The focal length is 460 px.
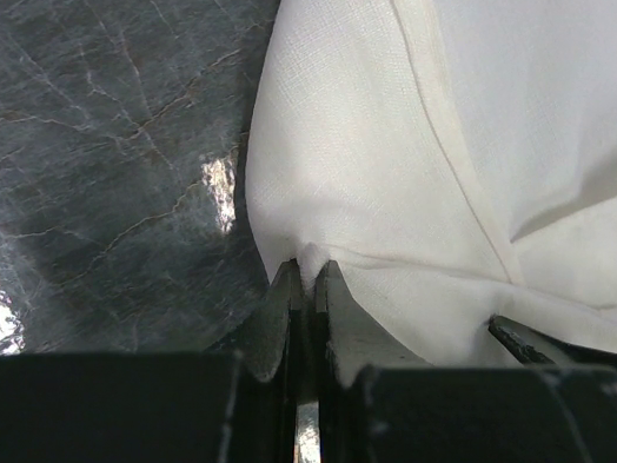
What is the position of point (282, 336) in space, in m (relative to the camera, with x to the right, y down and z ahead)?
(-0.005, 0.020, 0.088)

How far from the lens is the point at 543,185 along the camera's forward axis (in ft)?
0.712

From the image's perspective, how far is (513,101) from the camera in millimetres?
202

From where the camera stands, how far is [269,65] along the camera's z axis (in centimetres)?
14.6

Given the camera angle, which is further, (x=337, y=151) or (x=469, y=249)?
(x=469, y=249)

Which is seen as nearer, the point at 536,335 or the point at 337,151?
the point at 337,151

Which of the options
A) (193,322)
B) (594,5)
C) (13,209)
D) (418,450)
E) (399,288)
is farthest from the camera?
(594,5)

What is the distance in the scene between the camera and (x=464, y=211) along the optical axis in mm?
194

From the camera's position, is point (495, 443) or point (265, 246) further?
point (265, 246)

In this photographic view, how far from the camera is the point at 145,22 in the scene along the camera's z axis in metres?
0.131

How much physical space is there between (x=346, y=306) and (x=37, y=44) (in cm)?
10.5

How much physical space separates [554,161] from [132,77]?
7.49 inches

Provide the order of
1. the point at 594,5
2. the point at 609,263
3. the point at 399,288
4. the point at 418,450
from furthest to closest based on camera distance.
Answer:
the point at 609,263 > the point at 594,5 > the point at 399,288 > the point at 418,450

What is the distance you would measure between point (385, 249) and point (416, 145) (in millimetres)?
42

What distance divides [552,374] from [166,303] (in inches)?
5.02

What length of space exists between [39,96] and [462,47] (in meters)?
0.153

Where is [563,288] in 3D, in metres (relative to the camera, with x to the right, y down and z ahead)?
(0.131, 0.029, 0.235)

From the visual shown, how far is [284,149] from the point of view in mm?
150

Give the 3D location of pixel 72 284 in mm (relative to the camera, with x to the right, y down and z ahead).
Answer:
(-67, 15, 131)

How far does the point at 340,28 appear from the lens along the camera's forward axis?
0.153 meters

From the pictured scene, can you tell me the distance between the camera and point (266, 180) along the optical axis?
0.495 feet

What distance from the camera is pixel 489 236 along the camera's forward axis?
0.202 meters

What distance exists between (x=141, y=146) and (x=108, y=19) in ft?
0.118
